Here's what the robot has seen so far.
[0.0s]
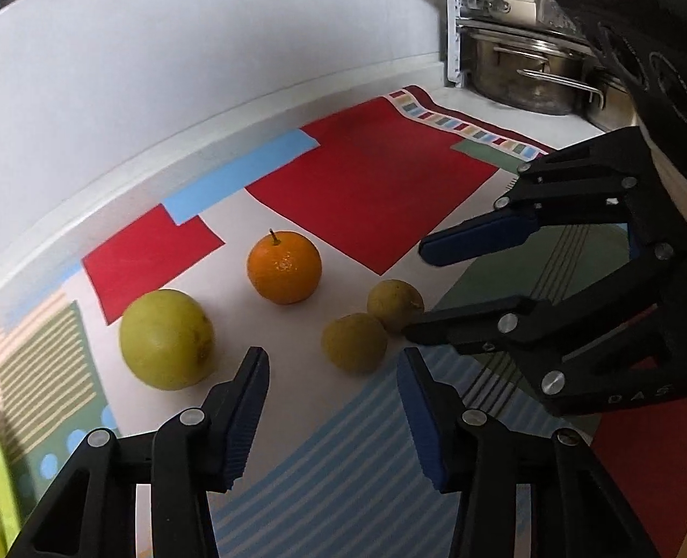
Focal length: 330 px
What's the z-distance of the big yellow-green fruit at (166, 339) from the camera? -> 12.8 centimeters
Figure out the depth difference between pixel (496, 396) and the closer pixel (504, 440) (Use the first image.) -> 6.7 centimeters
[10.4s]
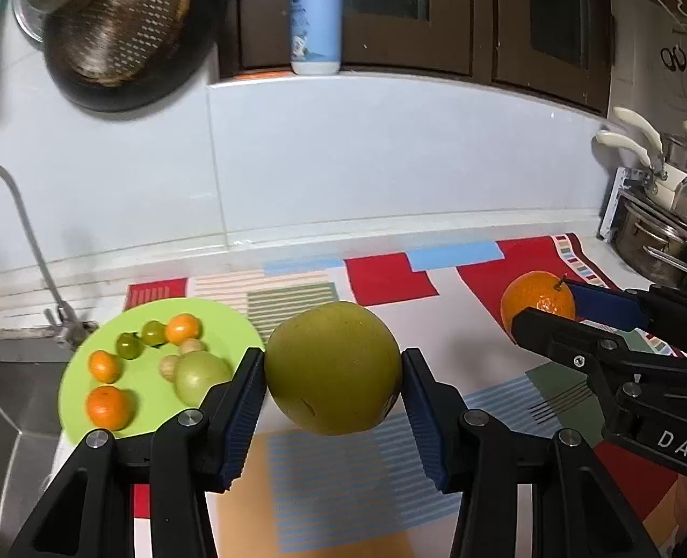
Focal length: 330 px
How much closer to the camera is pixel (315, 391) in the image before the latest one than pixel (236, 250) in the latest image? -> 25.8 centimeters
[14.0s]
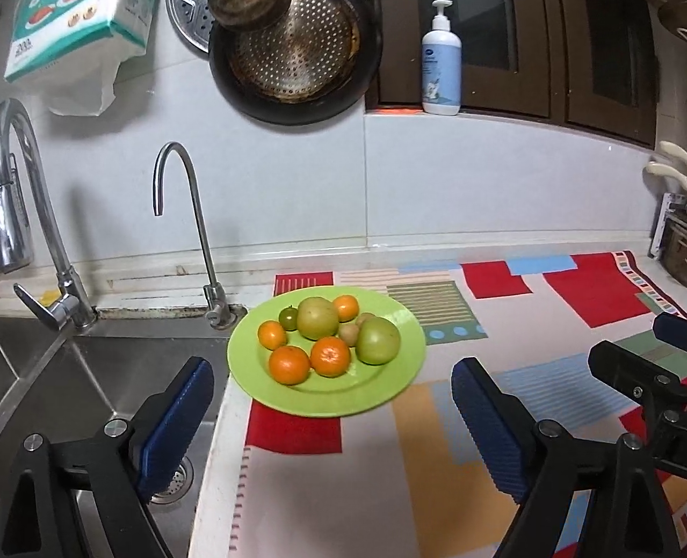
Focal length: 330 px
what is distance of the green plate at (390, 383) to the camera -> 30.8 centimeters
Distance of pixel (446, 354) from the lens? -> 35.9 centimeters
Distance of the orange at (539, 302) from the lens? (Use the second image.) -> 13.5 centimeters
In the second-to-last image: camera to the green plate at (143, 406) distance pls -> 24.5 centimeters
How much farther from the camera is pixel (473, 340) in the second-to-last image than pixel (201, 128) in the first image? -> 7.1 centimeters
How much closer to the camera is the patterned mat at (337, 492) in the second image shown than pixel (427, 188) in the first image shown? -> 4.8 centimeters
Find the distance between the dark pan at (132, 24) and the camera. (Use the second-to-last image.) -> 19.7 centimeters
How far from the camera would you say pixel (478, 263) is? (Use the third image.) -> 51.5 centimeters
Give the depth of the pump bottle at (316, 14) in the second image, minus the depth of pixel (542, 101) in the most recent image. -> -19.0 centimeters
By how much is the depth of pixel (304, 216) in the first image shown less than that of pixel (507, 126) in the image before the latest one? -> 16.3 centimeters
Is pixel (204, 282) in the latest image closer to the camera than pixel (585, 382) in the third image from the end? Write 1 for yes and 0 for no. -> 0
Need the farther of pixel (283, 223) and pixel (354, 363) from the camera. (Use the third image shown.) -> Pixel (283, 223)
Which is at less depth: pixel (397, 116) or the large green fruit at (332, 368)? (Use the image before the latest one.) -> The large green fruit at (332, 368)
